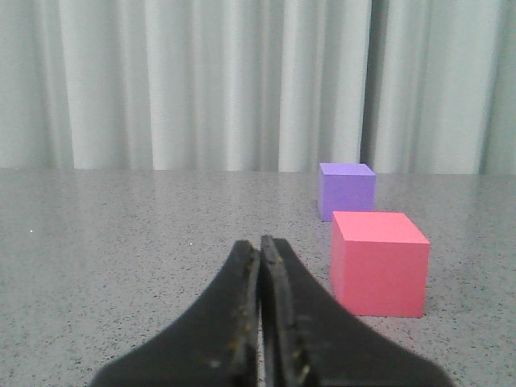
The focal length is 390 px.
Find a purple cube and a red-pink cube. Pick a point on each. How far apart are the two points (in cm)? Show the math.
Purple cube: at (347, 191), depth: about 46.9 cm
Red-pink cube: at (378, 261), depth: about 28.2 cm
Offset across the image: about 4.7 cm
Depth offset = 46.9 - 28.2 = 18.7 cm
Distance = sqrt(offset across the image^2 + depth offset^2) = sqrt(4.7^2 + 18.7^2) = 19.3 cm
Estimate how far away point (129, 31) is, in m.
0.681
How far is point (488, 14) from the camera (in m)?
0.639
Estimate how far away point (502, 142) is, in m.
0.733
